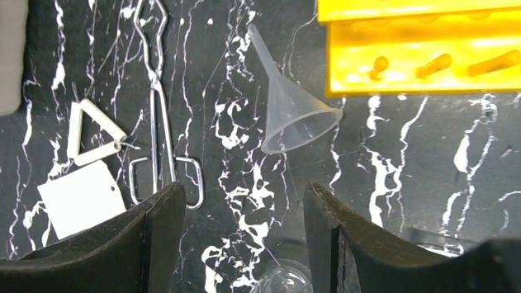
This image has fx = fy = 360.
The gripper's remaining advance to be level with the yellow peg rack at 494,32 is 12.7 cm.
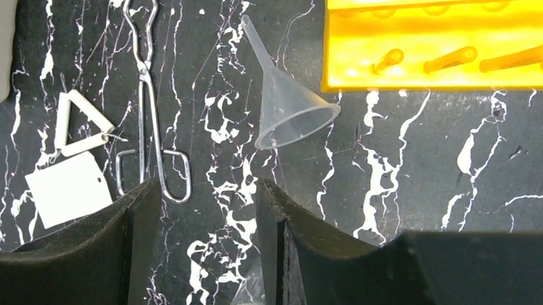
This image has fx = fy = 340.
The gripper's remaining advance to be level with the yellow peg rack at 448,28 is 11.4 cm.
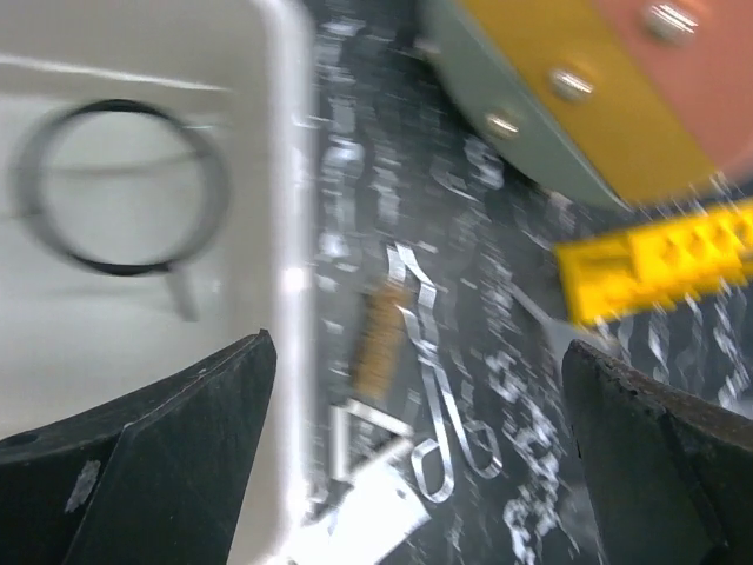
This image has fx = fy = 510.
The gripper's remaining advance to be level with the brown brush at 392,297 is 16.8 cm.
